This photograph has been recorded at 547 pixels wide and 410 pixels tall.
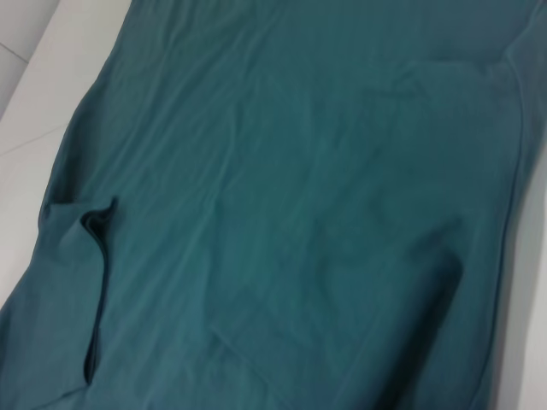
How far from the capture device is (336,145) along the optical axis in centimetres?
31.7

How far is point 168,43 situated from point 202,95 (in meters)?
0.14

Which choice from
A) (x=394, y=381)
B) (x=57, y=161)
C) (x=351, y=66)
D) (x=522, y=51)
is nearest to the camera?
(x=394, y=381)

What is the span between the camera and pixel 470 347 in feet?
0.69

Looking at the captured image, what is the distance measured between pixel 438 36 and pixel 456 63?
0.098ft

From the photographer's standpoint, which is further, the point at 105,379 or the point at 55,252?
the point at 55,252

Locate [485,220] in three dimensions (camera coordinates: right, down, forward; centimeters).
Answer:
(9.0, 0.6, 22.8)

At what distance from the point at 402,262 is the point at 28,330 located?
351mm

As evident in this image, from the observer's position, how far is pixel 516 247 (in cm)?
22.1

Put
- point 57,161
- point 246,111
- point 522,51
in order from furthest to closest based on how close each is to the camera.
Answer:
point 57,161, point 246,111, point 522,51

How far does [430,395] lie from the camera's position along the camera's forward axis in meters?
0.21

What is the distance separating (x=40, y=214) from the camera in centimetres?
51.5

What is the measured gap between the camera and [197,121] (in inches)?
17.35

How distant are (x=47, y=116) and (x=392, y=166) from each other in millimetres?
576

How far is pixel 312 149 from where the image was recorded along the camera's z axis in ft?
1.08

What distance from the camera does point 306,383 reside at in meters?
0.25

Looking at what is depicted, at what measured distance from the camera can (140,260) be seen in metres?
0.40

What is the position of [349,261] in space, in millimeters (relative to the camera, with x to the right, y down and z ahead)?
(37, 29, 269)

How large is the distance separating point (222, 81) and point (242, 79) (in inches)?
1.03

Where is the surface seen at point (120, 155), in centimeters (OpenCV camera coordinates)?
(-15.2, -5.0, 50.4)

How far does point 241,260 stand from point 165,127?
0.655 ft

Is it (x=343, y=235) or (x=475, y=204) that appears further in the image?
(x=343, y=235)

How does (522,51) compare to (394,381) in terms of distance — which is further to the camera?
(522,51)
